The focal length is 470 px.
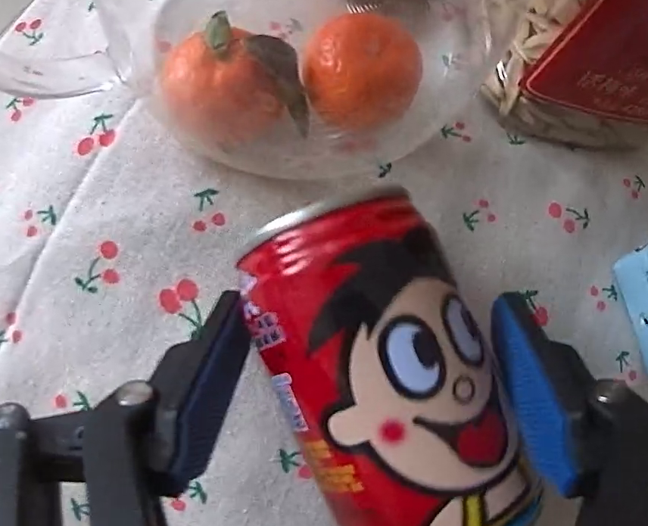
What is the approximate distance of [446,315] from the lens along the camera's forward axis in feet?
0.323

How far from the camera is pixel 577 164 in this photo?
0.518ft

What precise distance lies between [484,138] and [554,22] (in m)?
0.050

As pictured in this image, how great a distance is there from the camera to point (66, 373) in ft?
0.390

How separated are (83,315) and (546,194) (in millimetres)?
158

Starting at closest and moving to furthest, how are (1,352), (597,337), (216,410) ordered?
(216,410) < (1,352) < (597,337)

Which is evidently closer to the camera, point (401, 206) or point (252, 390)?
point (401, 206)

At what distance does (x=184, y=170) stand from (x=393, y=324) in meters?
0.082

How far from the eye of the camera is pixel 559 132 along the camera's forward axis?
0.159 meters

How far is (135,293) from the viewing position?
0.418ft

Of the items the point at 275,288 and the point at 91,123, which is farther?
the point at 91,123

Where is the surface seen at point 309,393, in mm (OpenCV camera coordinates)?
(-3, 28, 98)

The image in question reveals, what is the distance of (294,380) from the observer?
0.329ft

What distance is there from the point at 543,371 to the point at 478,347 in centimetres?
1.9

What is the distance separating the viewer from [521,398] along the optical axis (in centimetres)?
9.3

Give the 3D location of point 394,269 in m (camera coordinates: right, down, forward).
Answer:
(0.015, 0.001, 0.097)

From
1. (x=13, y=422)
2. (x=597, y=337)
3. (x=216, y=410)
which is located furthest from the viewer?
(x=597, y=337)

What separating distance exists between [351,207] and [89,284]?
0.082m

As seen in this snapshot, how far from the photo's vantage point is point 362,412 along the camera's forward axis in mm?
92

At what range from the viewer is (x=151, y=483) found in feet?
0.225

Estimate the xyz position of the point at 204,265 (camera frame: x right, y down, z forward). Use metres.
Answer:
(-0.034, 0.001, 0.132)

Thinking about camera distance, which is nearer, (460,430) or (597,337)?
(460,430)

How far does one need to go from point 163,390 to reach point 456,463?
6.0 cm
